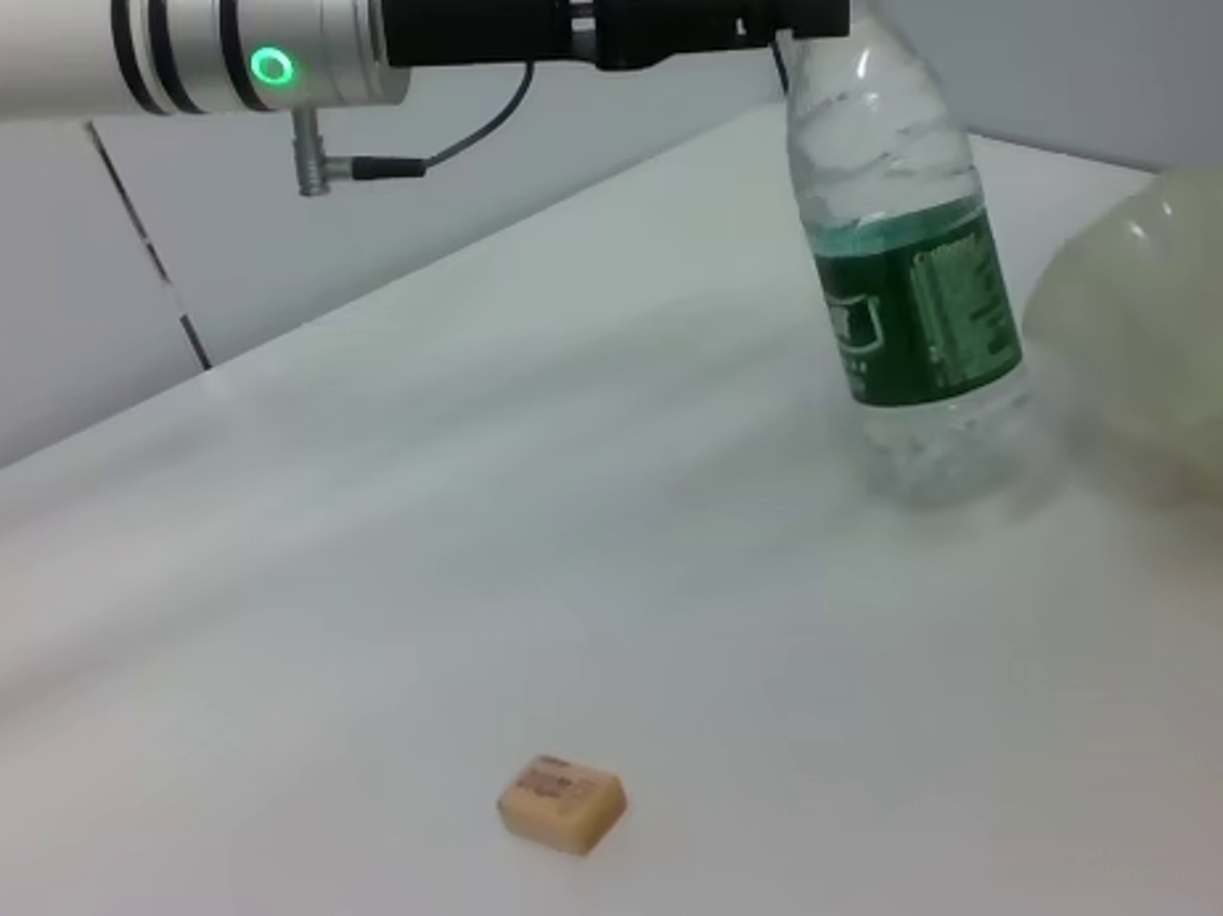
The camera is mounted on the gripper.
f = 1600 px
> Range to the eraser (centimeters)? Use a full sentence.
The distance between the lens and the eraser is 46.7 cm.
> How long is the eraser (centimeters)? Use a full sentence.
The true length of the eraser, not its pixel size, is 3.6 cm.
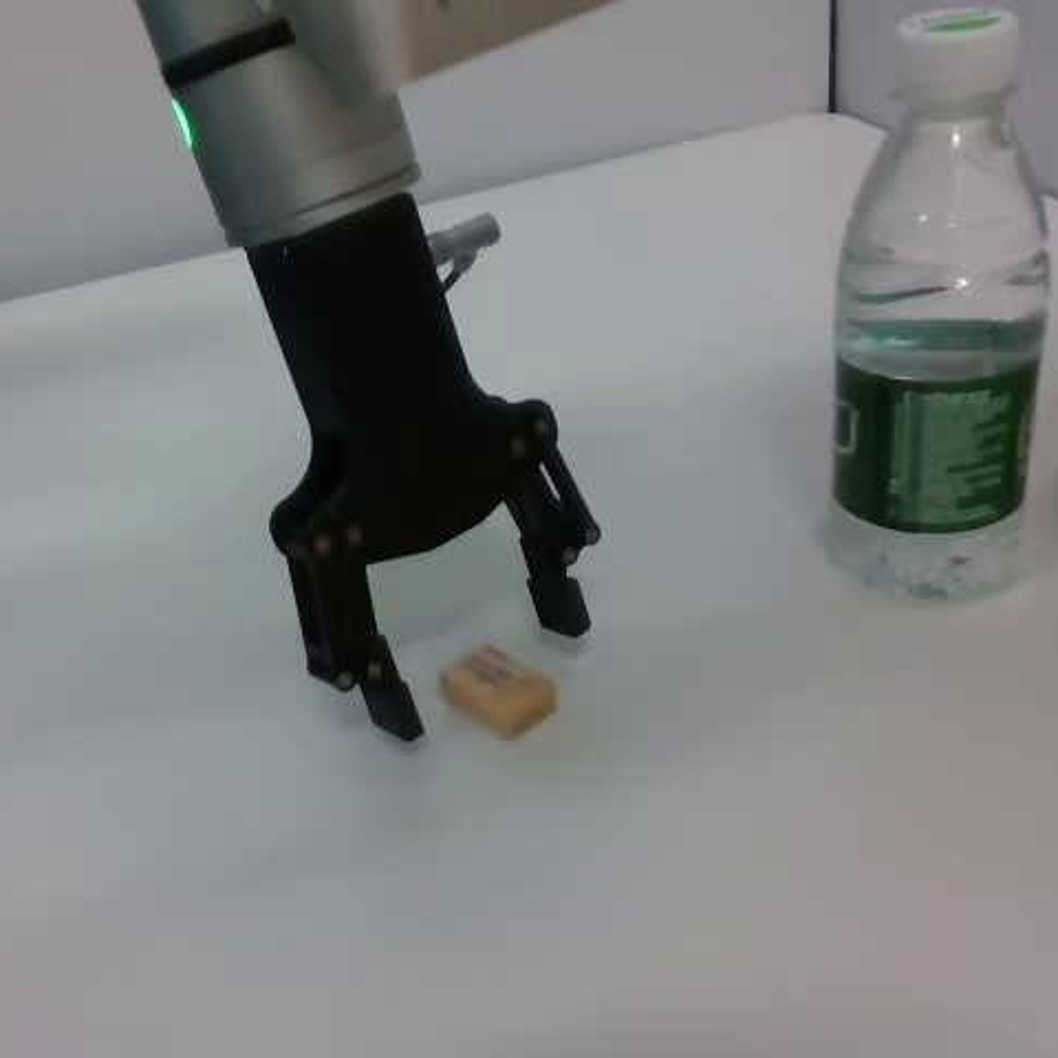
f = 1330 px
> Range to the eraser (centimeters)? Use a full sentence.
The distance between the lens and the eraser is 42.1 cm.
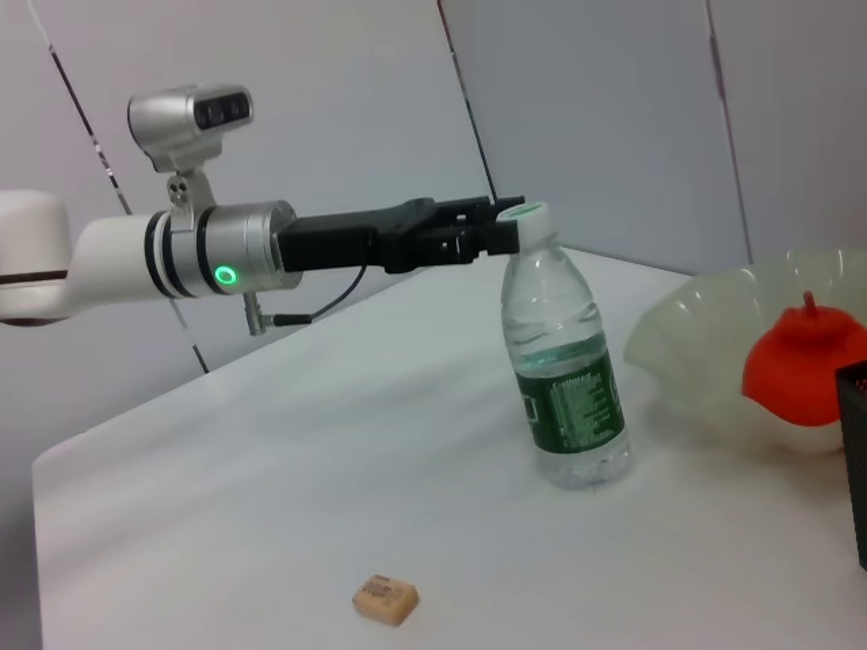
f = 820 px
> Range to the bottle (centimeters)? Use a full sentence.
The distance between the lens and the bottle is 49.2 cm.
